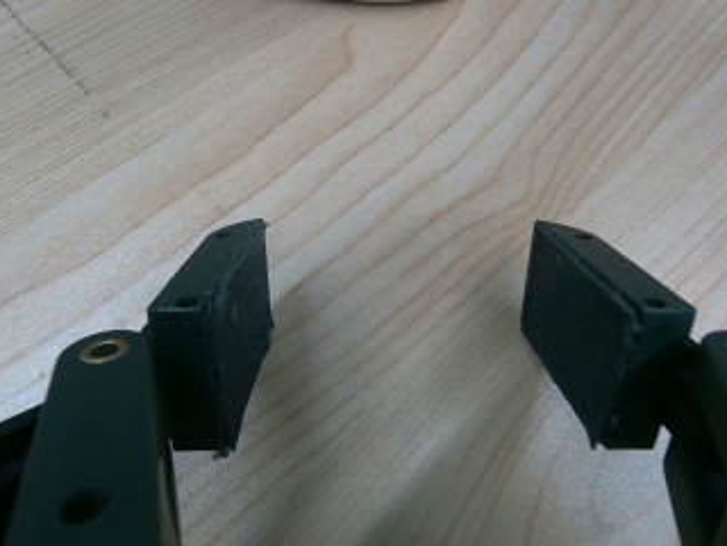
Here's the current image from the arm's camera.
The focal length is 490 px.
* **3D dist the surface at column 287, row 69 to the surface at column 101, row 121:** 5 centimetres
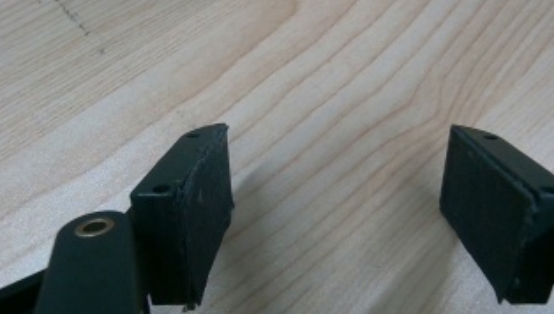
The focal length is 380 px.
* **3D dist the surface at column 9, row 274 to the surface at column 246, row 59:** 9 centimetres
